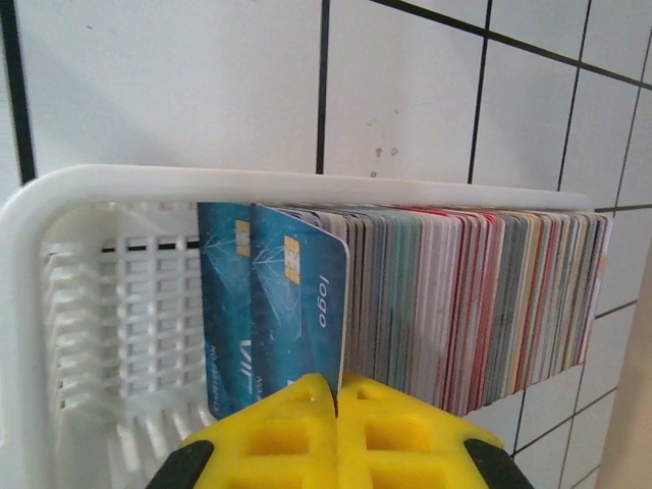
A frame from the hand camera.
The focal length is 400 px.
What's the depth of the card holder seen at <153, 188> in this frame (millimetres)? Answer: 95 mm
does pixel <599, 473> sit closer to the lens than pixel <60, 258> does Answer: nope
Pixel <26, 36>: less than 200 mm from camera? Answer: yep
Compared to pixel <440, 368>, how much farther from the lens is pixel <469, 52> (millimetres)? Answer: 55 mm
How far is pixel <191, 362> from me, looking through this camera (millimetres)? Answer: 154 mm
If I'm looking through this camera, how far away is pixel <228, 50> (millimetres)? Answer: 138 mm
